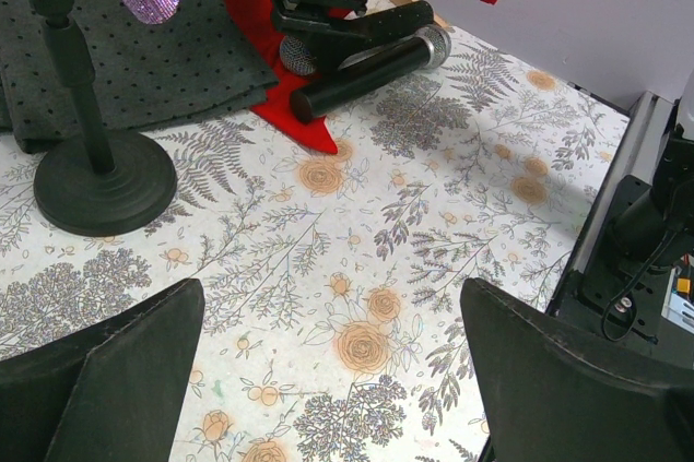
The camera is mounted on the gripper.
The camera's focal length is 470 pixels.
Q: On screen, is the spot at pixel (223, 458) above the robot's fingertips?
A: No.
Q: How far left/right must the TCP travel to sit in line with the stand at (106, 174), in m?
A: Approximately 0.190 metres to the left.
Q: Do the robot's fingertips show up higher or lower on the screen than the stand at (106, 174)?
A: The robot's fingertips are lower in the photo.
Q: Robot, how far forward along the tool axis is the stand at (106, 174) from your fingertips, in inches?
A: That'd be 7.6 inches.
